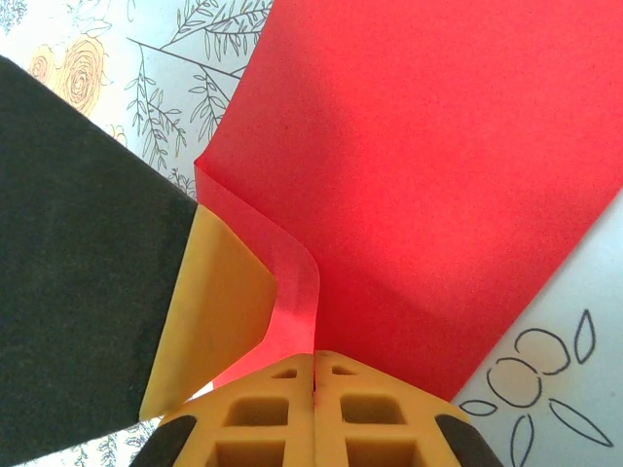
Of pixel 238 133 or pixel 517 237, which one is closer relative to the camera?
pixel 517 237

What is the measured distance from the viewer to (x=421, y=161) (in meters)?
0.086

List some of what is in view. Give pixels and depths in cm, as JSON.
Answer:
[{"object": "red paper", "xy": [428, 165], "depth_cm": 8.5}]

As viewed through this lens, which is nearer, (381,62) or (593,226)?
(593,226)

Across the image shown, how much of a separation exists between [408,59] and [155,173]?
0.063 metres

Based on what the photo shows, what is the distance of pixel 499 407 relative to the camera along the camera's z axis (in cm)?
7.5

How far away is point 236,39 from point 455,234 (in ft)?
0.295

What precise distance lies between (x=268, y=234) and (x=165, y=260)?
0.048 meters

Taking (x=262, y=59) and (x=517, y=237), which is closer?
(x=517, y=237)

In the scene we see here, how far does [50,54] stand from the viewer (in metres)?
0.187

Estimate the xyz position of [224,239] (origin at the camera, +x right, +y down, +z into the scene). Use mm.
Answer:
(-15, 1, 67)

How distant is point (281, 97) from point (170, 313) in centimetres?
7.1

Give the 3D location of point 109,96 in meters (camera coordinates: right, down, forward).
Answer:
(-0.083, -0.056, 0.156)

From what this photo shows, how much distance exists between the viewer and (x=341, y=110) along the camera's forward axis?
0.098 meters

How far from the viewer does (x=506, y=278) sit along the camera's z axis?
0.075 meters

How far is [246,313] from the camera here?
81 mm

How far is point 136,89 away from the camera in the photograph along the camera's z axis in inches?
5.75

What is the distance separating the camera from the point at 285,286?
10.3 centimetres
